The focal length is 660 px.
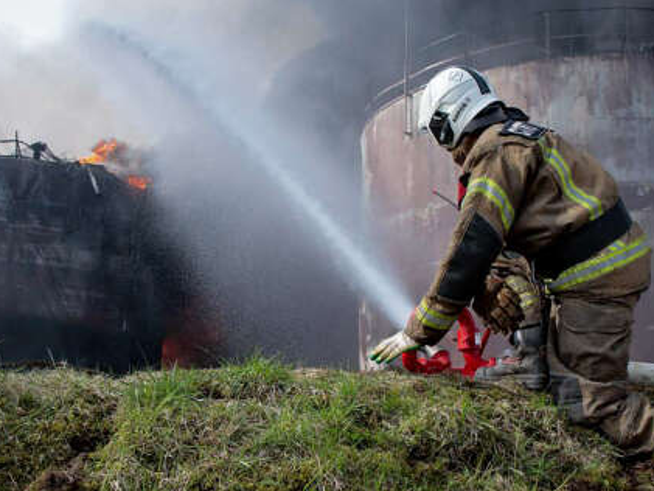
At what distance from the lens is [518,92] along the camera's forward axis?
10603mm

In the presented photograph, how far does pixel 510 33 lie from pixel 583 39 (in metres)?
1.61

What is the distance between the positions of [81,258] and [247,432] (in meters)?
14.5

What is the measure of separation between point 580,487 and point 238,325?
58.8 feet

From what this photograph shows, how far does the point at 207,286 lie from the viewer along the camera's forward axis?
19608mm

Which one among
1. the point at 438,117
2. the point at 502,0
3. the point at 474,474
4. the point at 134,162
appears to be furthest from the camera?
the point at 134,162

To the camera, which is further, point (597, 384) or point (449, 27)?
point (449, 27)

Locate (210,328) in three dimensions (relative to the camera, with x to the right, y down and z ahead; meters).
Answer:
(-3.52, 2.52, 19.95)

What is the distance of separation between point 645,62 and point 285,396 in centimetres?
998

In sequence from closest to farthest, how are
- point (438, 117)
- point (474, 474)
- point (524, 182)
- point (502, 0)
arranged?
point (474, 474) < point (524, 182) < point (438, 117) < point (502, 0)

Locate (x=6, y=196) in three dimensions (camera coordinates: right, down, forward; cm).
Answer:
(-742, -113, 1540)

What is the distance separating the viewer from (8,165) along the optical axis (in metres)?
15.5

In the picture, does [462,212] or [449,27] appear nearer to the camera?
[462,212]

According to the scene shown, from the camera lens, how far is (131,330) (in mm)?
16749

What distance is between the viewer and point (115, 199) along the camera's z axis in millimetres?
16941

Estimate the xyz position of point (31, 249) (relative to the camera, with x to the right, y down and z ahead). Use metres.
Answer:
(-6.83, 0.09, 15.35)

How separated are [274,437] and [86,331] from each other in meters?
14.5

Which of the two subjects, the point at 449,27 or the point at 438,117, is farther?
the point at 449,27

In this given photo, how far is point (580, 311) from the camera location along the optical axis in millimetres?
2901

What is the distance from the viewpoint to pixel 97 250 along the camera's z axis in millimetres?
16240

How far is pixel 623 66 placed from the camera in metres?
10.5

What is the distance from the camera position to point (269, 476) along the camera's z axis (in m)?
2.32

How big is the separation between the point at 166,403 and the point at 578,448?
5.66ft
